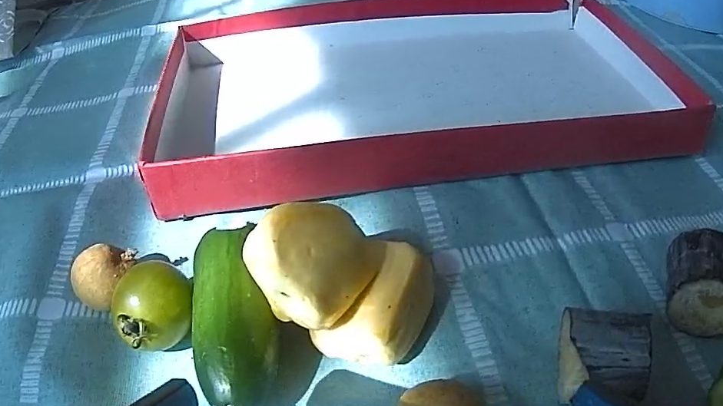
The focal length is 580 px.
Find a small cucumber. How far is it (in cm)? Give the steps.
Location: (236, 334)
Edges: (192, 324), (278, 324)
Apparent size = 278 - 192 = 86 px
Real size ~ 3.0 cm
Distance from the camera = focal length * real size / apparent size = 580 * 3.0 / 86 = 20.2 cm
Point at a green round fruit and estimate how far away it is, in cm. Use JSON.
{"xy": [150, 302], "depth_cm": 19.6}
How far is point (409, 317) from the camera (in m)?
0.21
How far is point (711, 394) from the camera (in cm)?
18.4
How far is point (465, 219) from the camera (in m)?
0.27
